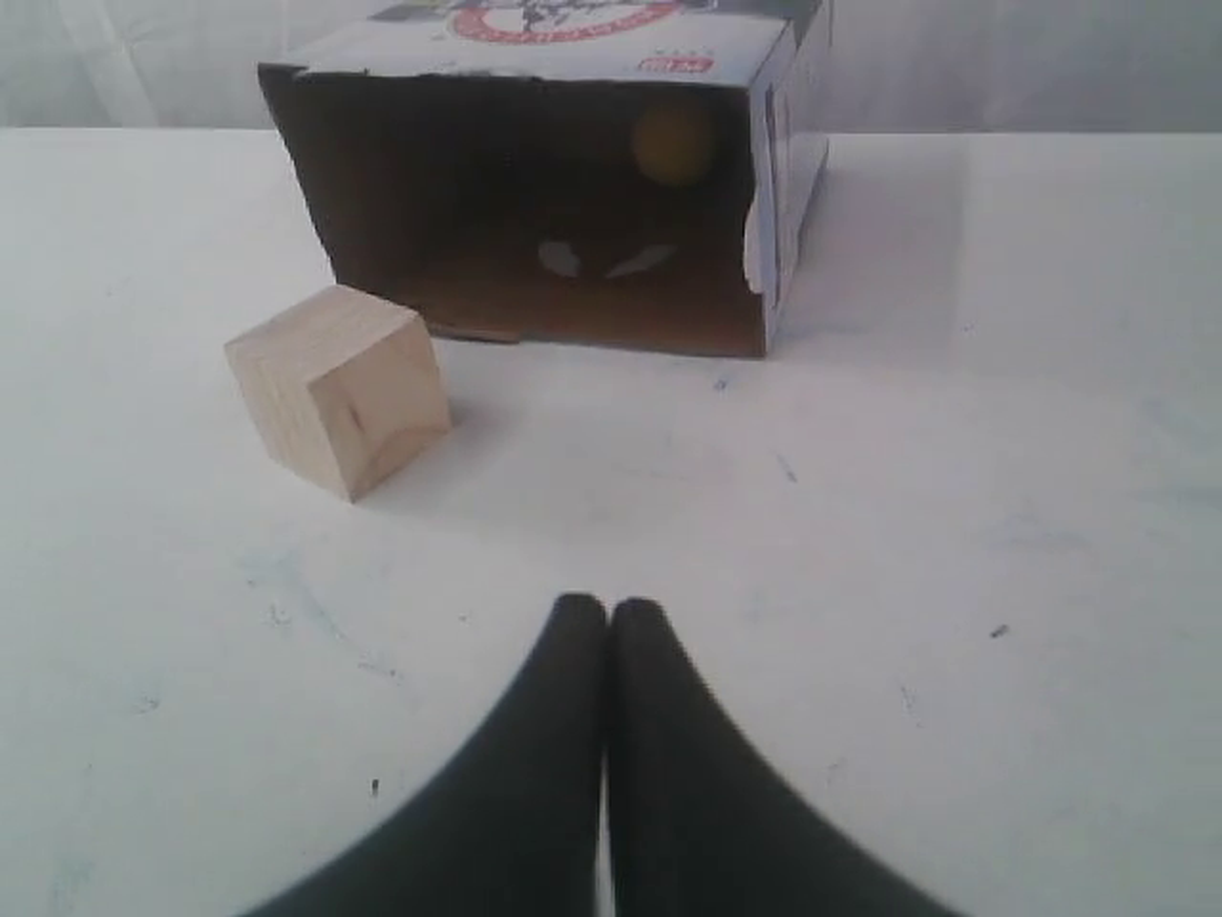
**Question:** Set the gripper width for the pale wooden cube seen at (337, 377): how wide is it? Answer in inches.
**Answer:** About 3.5 in.

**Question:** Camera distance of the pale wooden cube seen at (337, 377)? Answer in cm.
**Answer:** About 37.8 cm.

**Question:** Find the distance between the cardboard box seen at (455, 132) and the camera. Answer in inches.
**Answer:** About 22.7 in.

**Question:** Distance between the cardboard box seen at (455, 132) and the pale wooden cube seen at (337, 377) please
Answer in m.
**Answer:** About 0.256 m.

